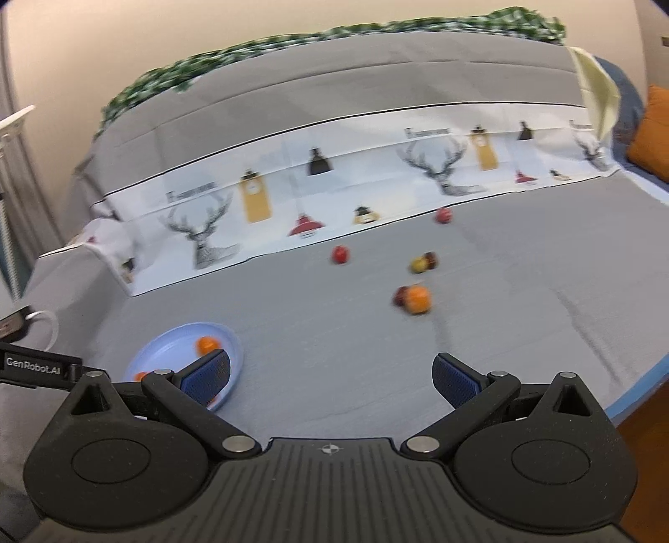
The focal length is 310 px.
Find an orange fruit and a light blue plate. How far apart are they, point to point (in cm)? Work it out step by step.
Orange fruit: pixel (417, 298), depth ≈ 41.7 cm
Light blue plate: pixel (172, 349), depth ≈ 44.4 cm
Offset across the image ≈ 37.9 cm
Depth offset = 44.4 - 41.7 = 2.7 cm
Straight-line distance = sqrt(offset across the image^2 + depth offset^2) = sqrt(37.9^2 + 2.7^2) = 38.0 cm
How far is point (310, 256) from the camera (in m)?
0.603
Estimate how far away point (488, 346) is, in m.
0.347
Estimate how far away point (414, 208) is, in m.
0.673
